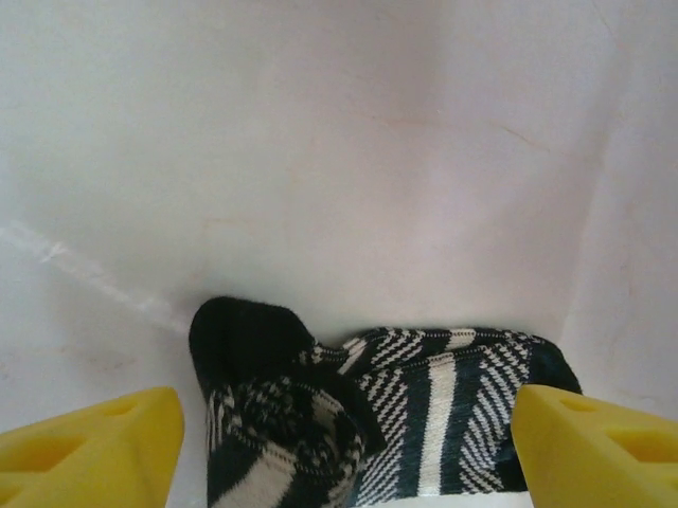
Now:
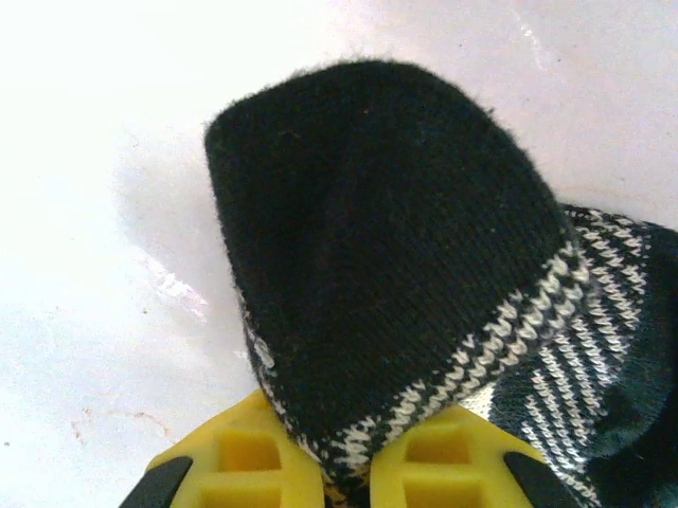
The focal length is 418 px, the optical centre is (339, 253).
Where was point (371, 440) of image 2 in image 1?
on the gripper
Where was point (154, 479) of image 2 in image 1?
on the gripper
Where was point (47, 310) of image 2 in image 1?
out of view
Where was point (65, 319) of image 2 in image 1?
out of view
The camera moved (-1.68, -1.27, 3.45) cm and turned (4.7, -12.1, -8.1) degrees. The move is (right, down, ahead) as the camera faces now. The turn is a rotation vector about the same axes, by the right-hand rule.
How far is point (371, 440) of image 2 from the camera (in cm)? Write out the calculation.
Same point in image 1: it moves with the camera, so can't triangulate
Depth by eye ≈ 6.2 cm
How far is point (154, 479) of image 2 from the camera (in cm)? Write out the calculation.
Same point in image 1: it moves with the camera, so can't triangulate
Depth by eye ≈ 5.8 cm
